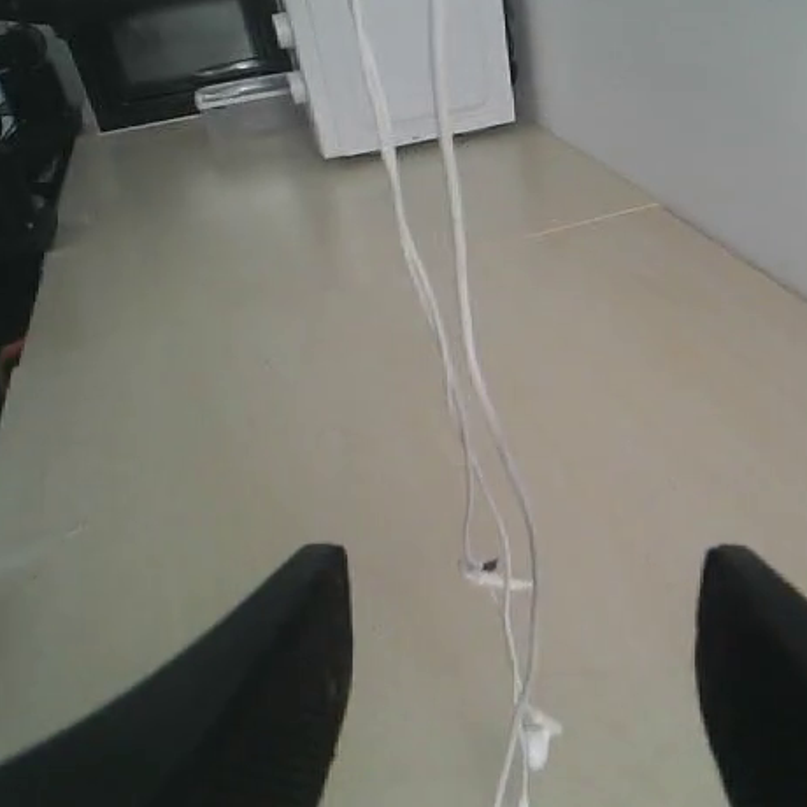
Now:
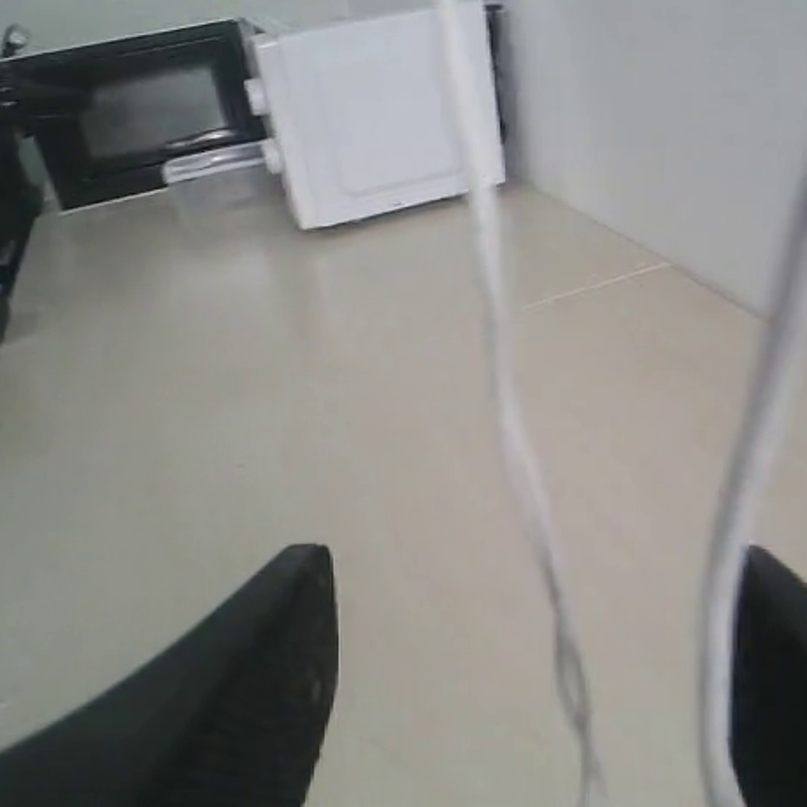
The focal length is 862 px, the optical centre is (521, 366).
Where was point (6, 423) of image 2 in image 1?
[60, 320]
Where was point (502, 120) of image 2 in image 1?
[513, 61]
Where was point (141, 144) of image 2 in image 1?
[174, 71]
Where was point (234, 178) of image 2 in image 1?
[262, 107]
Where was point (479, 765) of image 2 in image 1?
[454, 588]
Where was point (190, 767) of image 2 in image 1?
on the gripper
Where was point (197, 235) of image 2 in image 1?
[227, 161]
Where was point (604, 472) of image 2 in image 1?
[578, 378]
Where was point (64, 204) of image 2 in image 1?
[102, 126]
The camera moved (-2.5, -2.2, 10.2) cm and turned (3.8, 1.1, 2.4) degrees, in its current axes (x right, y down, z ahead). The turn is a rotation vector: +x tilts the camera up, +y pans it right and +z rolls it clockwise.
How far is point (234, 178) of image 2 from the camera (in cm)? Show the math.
Match in image 1: (262, 107)
Lens distortion: small
With the camera's turn undone = (262, 107) rotated by (-3.8, -1.1, -2.4) degrees = (239, 178)
Parallax in x = 239 - 234 = 5 px, too small to triangulate
Depth by eye: about 151.6 cm
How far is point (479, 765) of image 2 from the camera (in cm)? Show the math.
Match in image 1: (454, 588)
Lens distortion: small
With the camera's turn undone = (454, 588) rotated by (-3.8, -1.1, -2.4) degrees = (447, 654)
Parallax in y = 654 - 765 = -111 px
Pixels from centre = 654 - 366 = 288 px
Depth = (focal length * move down - pixels from centre * move ahead) / parallax = (862 * (-2.2) - 288 * 10.2) / (-111) = (-1896.4 - 2937.6) / (-111) = -4834 / (-111) = 43.5 cm
